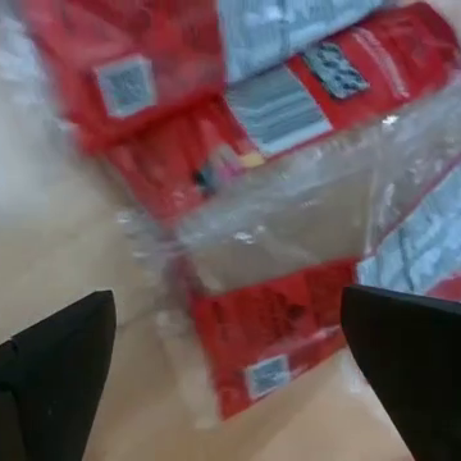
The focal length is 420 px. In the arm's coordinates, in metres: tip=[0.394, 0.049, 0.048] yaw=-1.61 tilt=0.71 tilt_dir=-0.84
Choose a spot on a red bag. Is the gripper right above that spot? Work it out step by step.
Red bag: pixel (269, 325)
Spot straight below the gripper: (201, 305)
Gap right in the picture ≈ 0.020 m
Gap up in the picture ≈ -0.006 m
Picture right, in the arm's axes = (cos(yaw), sin(yaw)) = (cos(-1.61), sin(-1.61)) = (-0.039, -0.999)
Picture up, in the arm's axes = (-sin(yaw), cos(yaw)) = (0.999, -0.039)
Move = gap right × picture right + gap up × picture up = 0.020 × (-0.039, -0.999) + (-0.006) × (0.999, -0.039) = (-0.007, -0.020) m
New position = tip + move = (0.394, 0.049) + (-0.007, -0.020) = (0.387, 0.029) m
Length of the move = √((-0.007)² + (-0.020)²) = 0.021 m
Lined up (within 0.02 m)? 0.021 ≥ 0.02, so no
